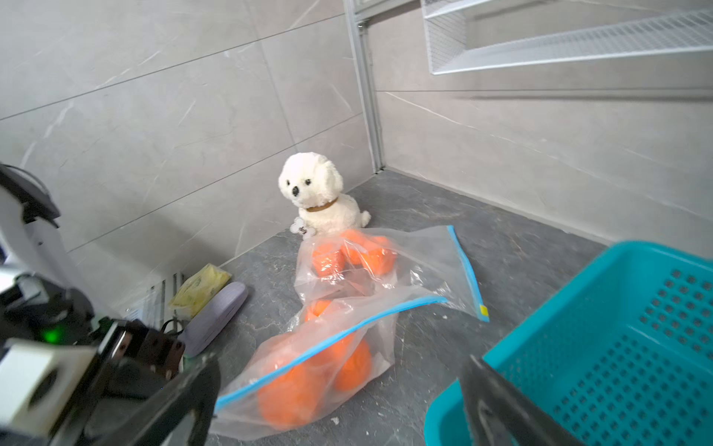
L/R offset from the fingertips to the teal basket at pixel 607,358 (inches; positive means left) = -12.8
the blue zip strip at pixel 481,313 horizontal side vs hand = right
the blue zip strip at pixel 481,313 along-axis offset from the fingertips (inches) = 9.0
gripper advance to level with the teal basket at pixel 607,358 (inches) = 5.8
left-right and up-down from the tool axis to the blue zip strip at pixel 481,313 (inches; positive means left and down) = [-8.3, 8.0]
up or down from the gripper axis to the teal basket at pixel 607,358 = down
